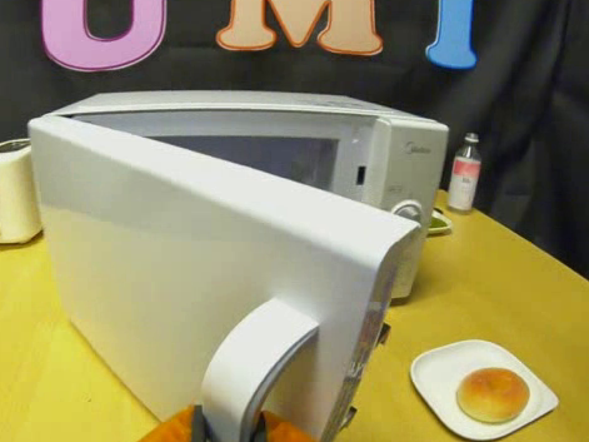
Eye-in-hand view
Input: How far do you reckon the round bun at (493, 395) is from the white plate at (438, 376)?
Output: Roughly 60mm.
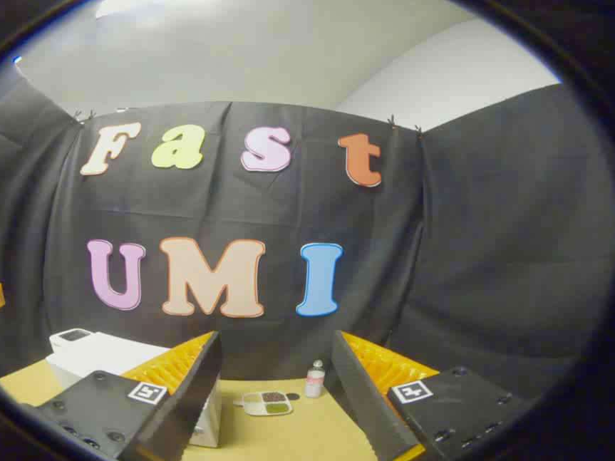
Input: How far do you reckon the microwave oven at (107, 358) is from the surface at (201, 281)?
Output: Roughly 469mm.
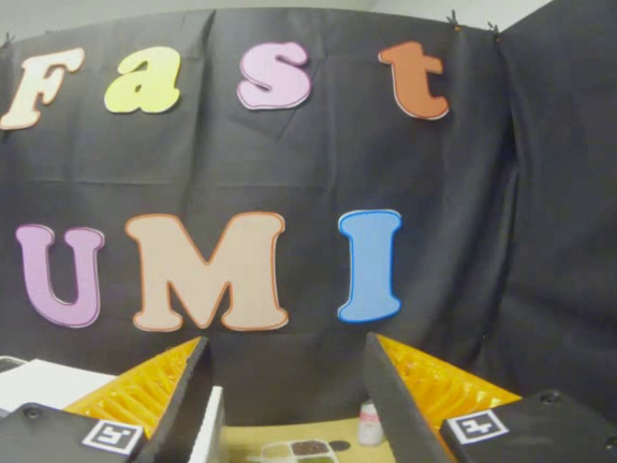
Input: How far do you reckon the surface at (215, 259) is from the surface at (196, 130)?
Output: Roughly 362mm.
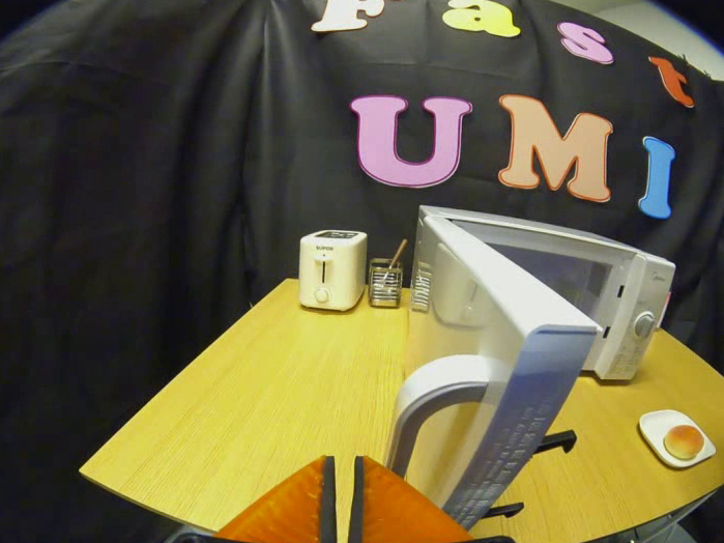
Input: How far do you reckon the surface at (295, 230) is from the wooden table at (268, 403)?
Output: Roughly 593mm.
